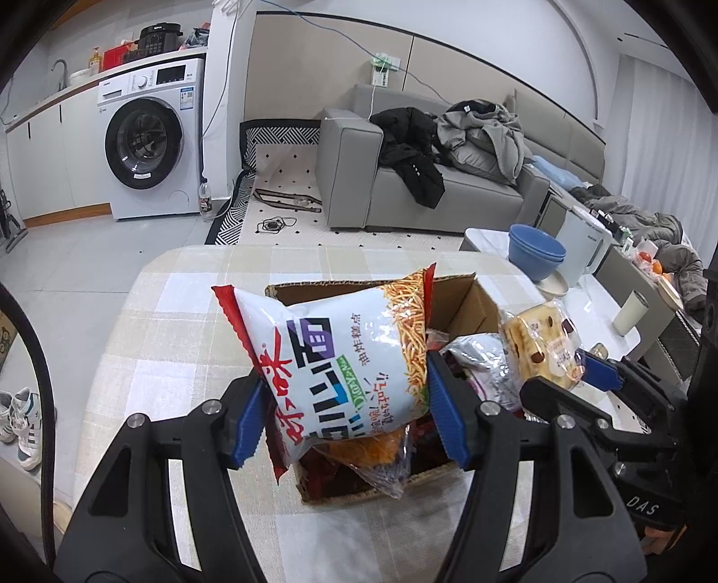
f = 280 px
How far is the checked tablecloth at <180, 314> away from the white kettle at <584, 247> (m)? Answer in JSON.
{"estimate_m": 1.42}
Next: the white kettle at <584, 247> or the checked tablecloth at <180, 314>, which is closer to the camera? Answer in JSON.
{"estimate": "checked tablecloth"}
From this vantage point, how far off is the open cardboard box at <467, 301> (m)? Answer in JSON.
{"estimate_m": 0.43}
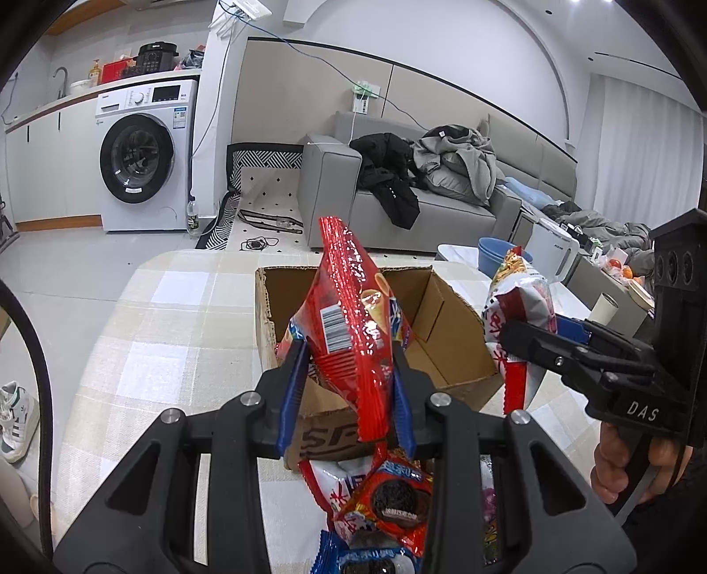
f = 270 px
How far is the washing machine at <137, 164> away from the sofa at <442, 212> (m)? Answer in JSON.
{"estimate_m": 2.40}
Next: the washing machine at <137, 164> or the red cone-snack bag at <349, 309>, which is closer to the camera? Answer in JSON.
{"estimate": "red cone-snack bag"}
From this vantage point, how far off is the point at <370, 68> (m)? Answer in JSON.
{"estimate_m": 2.05}
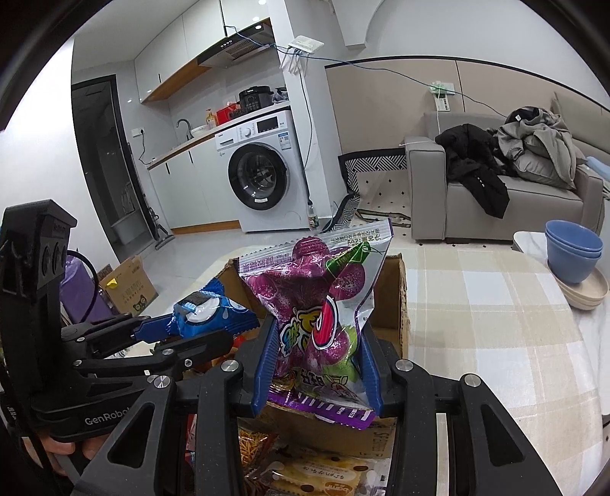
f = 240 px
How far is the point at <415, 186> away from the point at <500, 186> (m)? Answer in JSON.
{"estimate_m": 0.51}
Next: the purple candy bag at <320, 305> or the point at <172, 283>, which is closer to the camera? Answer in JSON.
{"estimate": "purple candy bag at <320, 305>"}
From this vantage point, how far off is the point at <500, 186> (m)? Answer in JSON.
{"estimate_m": 0.91}
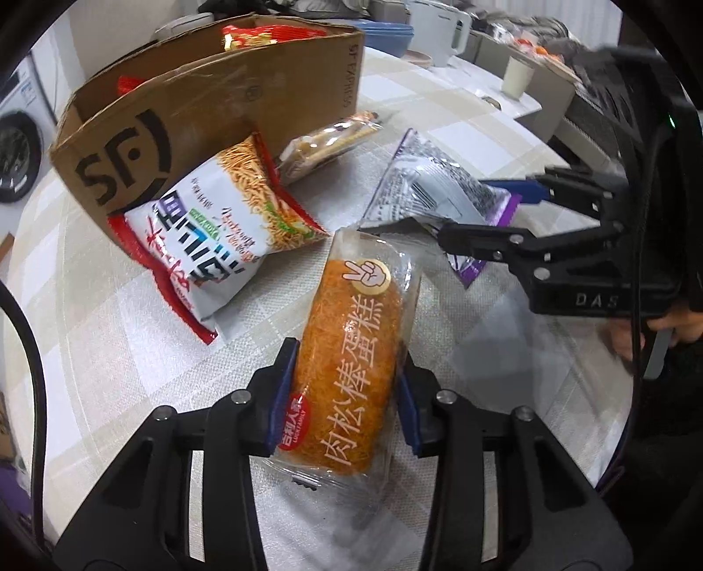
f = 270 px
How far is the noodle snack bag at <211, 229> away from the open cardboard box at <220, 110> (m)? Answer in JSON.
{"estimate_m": 0.08}
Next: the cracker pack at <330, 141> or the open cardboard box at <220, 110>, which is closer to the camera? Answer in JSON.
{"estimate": "open cardboard box"}
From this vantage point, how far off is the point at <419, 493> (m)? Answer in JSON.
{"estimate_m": 0.12}
